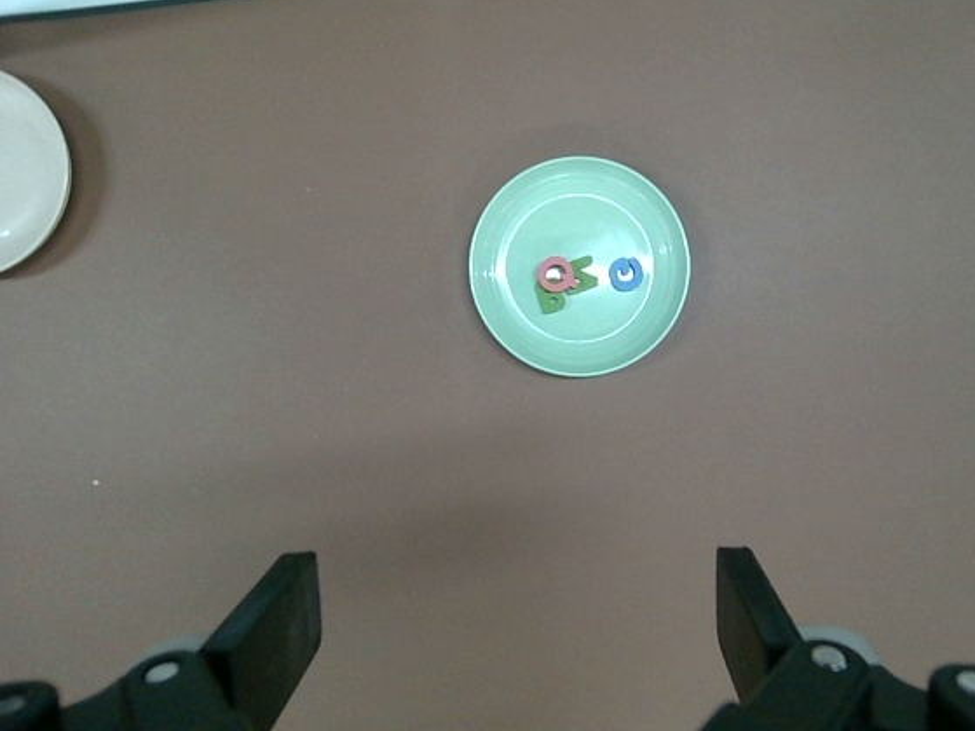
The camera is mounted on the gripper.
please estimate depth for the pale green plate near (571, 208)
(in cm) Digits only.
62.4
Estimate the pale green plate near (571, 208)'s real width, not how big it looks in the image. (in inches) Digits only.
7.8
